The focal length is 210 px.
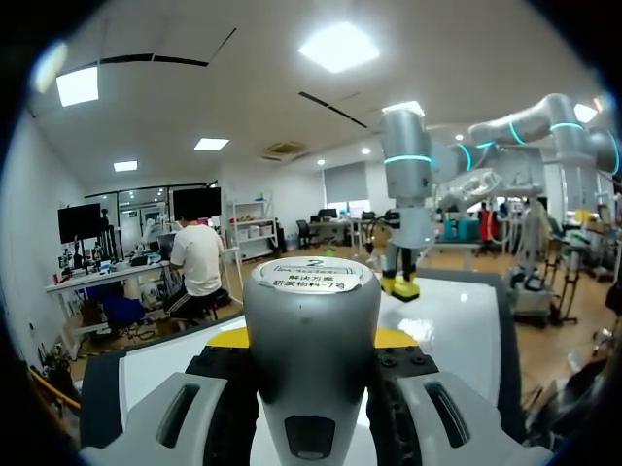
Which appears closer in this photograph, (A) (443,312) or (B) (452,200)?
(A) (443,312)

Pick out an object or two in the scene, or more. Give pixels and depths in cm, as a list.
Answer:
- probe (311,330): 6.1 cm

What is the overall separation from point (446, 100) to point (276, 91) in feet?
8.124

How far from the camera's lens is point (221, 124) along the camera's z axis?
2.714 meters

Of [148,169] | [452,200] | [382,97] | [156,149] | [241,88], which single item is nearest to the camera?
[452,200]

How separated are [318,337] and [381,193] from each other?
18.833ft

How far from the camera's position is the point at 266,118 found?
282.5cm

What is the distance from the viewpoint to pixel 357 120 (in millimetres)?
3145

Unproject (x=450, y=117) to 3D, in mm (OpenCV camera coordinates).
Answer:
(2388, -2184, 2598)

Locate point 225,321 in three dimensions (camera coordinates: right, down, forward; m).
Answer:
(-0.238, 0.216, 0.477)

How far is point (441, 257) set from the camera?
3487 mm

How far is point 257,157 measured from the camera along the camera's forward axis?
4.688 meters

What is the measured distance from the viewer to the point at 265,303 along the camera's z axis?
66 mm

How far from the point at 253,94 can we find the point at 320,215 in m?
4.146

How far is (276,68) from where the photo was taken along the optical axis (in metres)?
1.623

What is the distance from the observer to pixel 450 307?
0.437m

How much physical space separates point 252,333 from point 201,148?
4.351 meters

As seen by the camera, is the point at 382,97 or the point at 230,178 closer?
the point at 382,97
